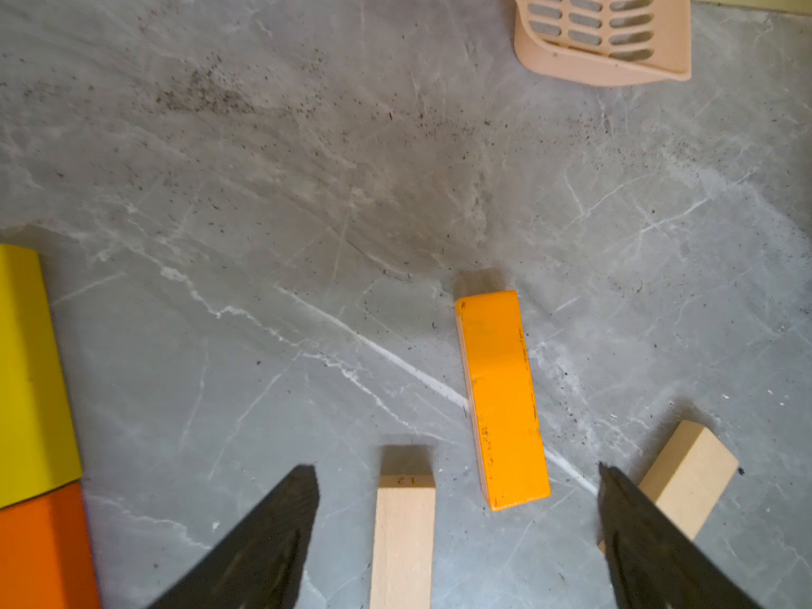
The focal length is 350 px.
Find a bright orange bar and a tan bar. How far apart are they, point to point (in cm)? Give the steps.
Bright orange bar: pixel (502, 401), depth ≈ 16.0 cm
Tan bar: pixel (405, 543), depth ≈ 14.5 cm
Difference in the image plane ≈ 6.6 cm
Depth difference = 16.0 - 14.5 = 1.5 cm
Straight-line distance = √(difference in the image plane² + depth difference²) = √(6.6² + 1.5²) = 6.8 cm
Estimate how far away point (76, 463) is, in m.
0.139
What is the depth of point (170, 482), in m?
0.147
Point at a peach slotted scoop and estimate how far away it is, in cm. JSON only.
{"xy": [604, 30], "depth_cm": 19.7}
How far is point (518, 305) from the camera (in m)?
0.166
